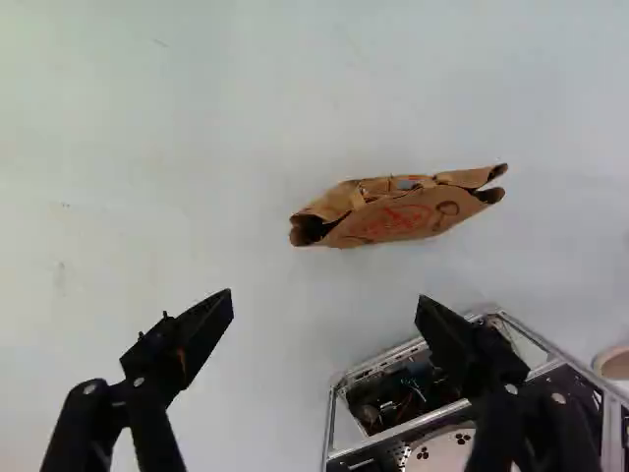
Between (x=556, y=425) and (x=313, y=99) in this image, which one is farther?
(x=313, y=99)

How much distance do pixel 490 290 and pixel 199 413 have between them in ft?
3.75

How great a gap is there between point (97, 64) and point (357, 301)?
45.89 inches

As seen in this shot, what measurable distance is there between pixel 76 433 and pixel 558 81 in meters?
1.02

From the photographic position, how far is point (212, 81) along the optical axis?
712 millimetres

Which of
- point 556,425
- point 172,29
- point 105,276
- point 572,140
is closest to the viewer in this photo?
point 556,425

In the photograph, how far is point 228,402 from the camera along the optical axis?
888 millimetres

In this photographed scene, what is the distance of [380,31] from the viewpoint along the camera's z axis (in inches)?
24.96

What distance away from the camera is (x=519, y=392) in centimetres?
10.2

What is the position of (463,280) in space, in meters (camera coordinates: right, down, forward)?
(0.428, 0.103, 0.709)

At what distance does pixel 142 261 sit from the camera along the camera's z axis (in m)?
0.84

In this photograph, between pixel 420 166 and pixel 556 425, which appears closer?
pixel 556 425

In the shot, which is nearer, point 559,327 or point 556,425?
point 556,425

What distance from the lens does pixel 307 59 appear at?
66.9cm

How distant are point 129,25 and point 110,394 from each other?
3.668ft

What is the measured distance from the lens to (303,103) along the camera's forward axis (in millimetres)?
690

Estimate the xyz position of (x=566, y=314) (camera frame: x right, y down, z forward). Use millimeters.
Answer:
(731, 202, 683)

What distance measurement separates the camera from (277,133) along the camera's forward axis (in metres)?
0.71

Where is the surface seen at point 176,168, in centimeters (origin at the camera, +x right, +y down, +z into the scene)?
(-48.3, -25.8, 77.2)

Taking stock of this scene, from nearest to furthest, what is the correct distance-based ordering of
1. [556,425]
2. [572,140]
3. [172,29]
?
[556,425] < [572,140] < [172,29]

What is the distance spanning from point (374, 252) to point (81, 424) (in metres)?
0.70

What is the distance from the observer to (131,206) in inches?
32.10

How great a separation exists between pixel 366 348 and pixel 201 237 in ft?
2.20
